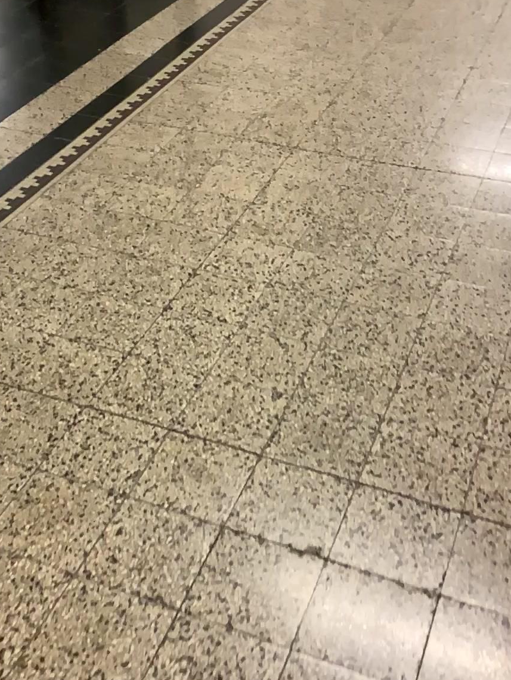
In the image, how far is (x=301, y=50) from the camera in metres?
3.88

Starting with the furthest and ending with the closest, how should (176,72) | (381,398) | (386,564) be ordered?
(176,72) > (381,398) > (386,564)

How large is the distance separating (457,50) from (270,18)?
86 cm

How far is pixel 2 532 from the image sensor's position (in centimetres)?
176

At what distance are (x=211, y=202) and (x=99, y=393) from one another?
3.04 ft

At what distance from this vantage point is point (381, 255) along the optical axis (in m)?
2.58

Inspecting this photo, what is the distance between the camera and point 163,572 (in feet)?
5.56

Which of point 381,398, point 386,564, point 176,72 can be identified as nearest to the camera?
point 386,564

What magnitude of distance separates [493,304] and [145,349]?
872mm

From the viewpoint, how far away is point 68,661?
1542 mm

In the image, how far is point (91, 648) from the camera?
5.13 feet

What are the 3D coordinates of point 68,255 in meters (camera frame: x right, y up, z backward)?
(-0.51, 0.23, -2.56)

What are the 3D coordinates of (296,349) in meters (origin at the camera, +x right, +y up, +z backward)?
(0.10, -0.02, -2.23)

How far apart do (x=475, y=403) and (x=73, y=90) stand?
2.11 m

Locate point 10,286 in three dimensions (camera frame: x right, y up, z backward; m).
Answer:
(-0.63, 0.14, -2.43)

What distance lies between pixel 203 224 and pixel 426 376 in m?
0.87

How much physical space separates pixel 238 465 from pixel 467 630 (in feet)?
1.77

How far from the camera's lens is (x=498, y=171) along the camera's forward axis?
118 inches

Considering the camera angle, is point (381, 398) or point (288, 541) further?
point (381, 398)

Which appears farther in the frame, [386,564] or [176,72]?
[176,72]

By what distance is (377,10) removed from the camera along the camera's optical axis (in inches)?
170

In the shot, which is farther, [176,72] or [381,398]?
[176,72]

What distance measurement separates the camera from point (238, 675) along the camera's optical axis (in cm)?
153
